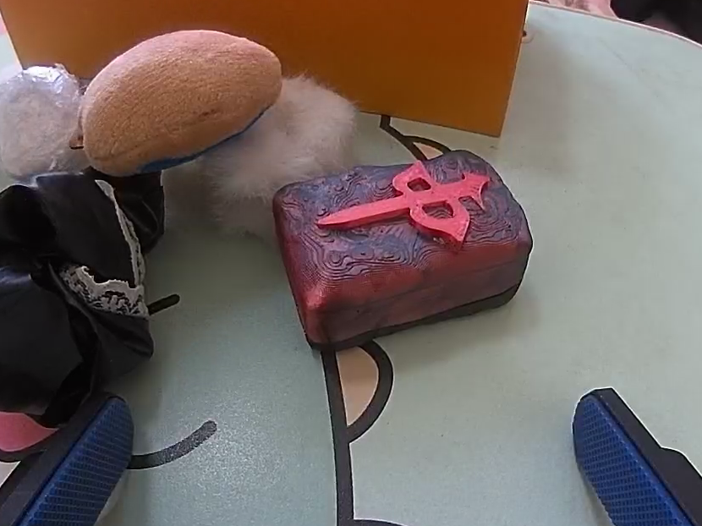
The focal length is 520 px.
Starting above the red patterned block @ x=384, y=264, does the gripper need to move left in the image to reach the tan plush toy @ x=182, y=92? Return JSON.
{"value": "yes"}
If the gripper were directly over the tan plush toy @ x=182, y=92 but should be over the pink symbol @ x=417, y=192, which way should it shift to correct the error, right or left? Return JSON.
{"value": "right"}
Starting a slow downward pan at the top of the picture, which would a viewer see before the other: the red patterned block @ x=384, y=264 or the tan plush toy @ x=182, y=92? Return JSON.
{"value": "the tan plush toy"}
